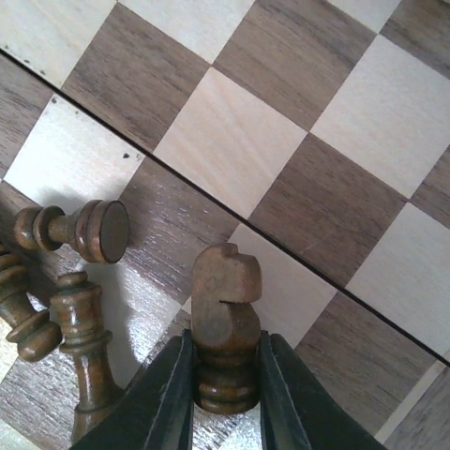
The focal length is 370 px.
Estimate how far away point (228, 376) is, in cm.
8.5
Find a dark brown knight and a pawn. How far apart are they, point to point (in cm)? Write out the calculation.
Dark brown knight: pixel (225, 314), depth ~ 8.5 cm
Pawn: pixel (74, 230), depth ~ 8.6 cm
Difference in the image plane ~ 4.0 cm
Depth difference = 8.6 - 8.5 = 0.1 cm
Distance = sqrt(difference in the image plane**2 + depth difference**2) = sqrt(4.0**2 + 0.1**2) = 4.0 cm
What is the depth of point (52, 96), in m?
0.099
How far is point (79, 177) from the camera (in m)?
0.099
